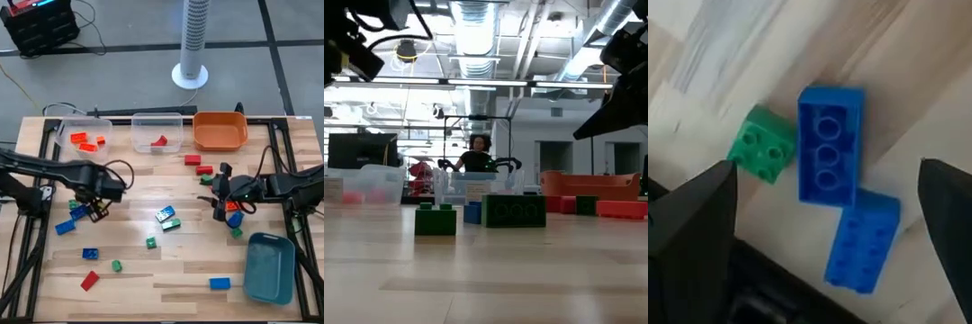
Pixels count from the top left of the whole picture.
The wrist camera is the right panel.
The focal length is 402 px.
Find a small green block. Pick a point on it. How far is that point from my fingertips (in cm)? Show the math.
Where the fingertips would meet: pixel (827, 180), depth: about 11.0 cm
Small green block: pixel (766, 142), depth: about 22.7 cm
Ahead = object depth - fingertip depth = 22.7 - 11.0 = 11.7 cm
Right of the fingertips: about -2.4 cm
Down from the fingertips: about -0.1 cm
Straight-line distance = sqrt(ahead^2 + right^2 + down^2) = sqrt(11.7^2 + (-2.4)^2 + (-0.1)^2) = 11.9 cm
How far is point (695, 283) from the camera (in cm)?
7.4
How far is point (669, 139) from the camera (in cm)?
26.7
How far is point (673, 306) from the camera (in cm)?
6.5
